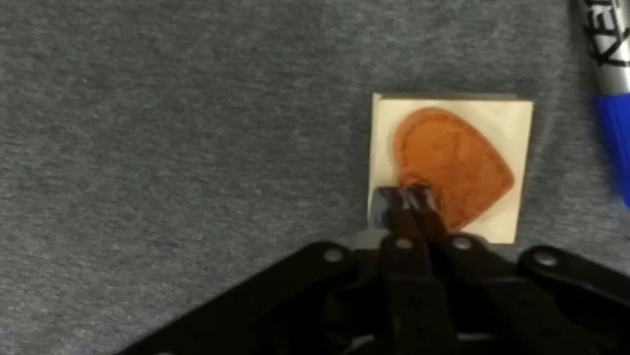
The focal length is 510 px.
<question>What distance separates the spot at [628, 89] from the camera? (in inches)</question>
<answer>6.8in</answer>
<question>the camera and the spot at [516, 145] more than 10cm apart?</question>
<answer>Yes</answer>
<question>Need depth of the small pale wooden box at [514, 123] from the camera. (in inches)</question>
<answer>6.6in</answer>
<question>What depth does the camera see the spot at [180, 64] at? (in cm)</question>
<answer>18.2cm</answer>
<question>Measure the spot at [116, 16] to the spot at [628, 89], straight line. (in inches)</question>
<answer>7.0in</answer>
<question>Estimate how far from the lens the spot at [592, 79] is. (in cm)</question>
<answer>18.4cm</answer>
